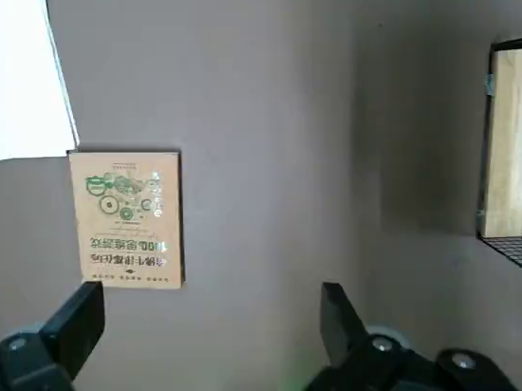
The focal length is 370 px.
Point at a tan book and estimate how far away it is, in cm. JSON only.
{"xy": [125, 192], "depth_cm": 58.8}
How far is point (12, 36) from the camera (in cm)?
56.0
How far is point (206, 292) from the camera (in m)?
0.634
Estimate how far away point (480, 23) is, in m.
0.521
